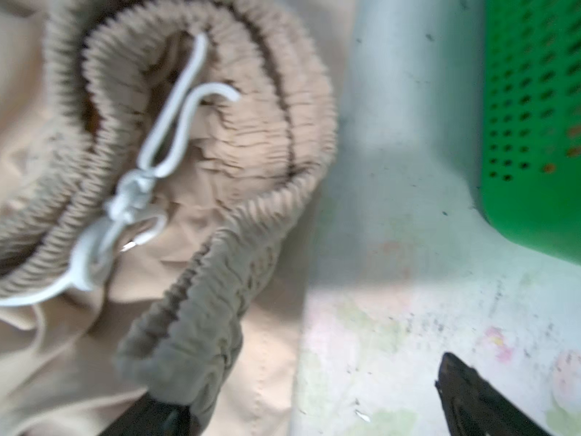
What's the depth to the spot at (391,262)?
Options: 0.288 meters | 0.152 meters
0.152 meters

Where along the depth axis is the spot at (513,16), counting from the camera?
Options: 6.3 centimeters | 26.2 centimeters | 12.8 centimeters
12.8 centimeters

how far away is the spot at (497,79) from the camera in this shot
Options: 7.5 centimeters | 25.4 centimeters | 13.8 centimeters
13.8 centimeters

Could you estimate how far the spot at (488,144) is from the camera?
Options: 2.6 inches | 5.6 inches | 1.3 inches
5.6 inches

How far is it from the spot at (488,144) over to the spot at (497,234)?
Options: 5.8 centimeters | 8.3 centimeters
5.8 centimeters

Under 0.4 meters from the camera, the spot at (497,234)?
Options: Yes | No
Yes

